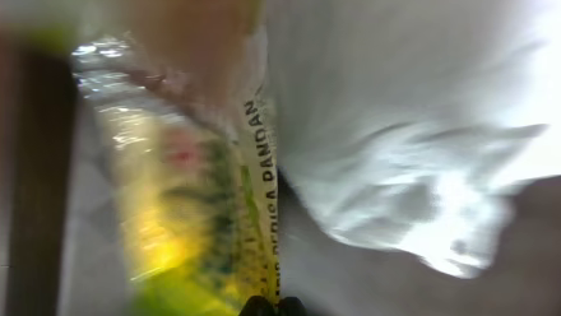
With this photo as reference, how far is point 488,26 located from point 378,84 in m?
0.027

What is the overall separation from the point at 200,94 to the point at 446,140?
67 mm

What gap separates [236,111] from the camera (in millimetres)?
114

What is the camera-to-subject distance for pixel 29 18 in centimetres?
11.1

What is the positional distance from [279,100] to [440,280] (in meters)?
0.076

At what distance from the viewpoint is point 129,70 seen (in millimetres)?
113

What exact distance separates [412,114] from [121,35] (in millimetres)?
80

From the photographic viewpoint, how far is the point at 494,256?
0.427 ft

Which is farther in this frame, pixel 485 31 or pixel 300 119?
pixel 300 119

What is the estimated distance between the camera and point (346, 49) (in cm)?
10.7

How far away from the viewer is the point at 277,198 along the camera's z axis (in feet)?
0.404

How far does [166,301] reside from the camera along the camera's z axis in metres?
0.127

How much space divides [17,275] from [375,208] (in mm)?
111

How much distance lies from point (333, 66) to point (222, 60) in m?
0.030

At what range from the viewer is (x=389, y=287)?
13.0 cm

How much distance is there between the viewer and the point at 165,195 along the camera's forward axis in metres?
0.119

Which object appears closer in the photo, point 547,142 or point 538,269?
point 547,142

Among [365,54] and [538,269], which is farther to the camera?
[538,269]

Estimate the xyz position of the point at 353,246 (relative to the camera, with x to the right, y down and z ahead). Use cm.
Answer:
(2.2, 2.7, 12.7)

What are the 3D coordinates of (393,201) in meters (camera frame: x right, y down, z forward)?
(0.032, 0.013, 0.119)

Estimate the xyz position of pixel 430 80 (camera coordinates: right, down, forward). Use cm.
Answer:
(3.7, -1.9, 10.3)
